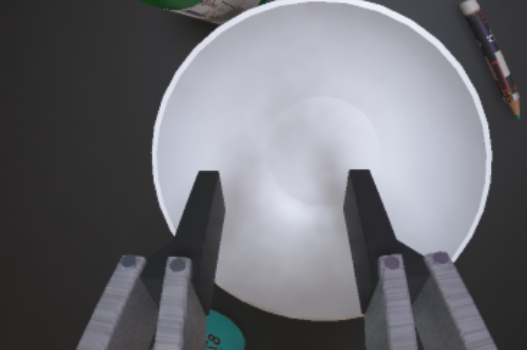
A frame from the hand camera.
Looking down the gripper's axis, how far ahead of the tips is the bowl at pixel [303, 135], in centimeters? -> 8.6 cm
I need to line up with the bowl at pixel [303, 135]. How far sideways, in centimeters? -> 1.3 cm right
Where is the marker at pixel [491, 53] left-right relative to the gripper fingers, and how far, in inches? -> 5.1 in right
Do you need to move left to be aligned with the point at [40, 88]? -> Yes
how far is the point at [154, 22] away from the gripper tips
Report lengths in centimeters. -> 16.6 cm
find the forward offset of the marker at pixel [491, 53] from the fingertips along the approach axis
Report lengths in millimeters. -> 83 mm
